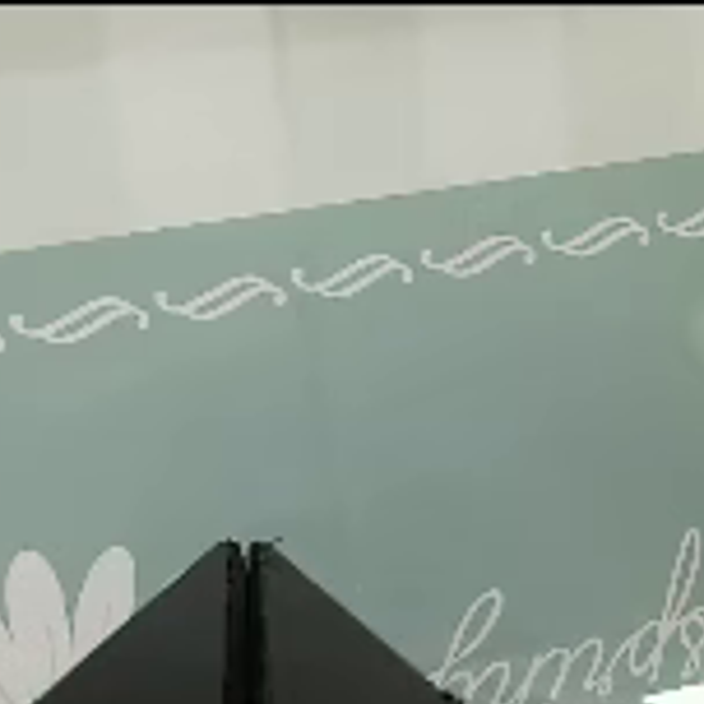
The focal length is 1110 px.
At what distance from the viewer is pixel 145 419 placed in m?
0.27

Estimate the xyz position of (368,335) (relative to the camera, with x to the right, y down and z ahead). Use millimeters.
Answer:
(4, -4, 283)

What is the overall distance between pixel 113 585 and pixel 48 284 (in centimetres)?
7.5

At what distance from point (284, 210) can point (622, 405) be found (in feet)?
0.36

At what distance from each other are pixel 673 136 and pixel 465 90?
6.2 cm

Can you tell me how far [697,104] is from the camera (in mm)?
308

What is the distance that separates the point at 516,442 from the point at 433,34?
107 mm

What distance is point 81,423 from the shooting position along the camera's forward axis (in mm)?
261

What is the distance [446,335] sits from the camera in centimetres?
29.1

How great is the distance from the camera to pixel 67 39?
0.25 metres

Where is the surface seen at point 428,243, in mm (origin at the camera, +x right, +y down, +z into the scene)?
(19, -27, 286)

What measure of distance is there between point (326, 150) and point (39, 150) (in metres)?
0.07

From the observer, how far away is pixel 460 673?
0.994ft

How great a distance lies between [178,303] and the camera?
26.6cm

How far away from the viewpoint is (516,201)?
0.29 metres

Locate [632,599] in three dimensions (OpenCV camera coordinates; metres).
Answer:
(0.079, 0.070, 0.319)

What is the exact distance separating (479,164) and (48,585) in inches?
5.91

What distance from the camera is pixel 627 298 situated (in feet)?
1.01
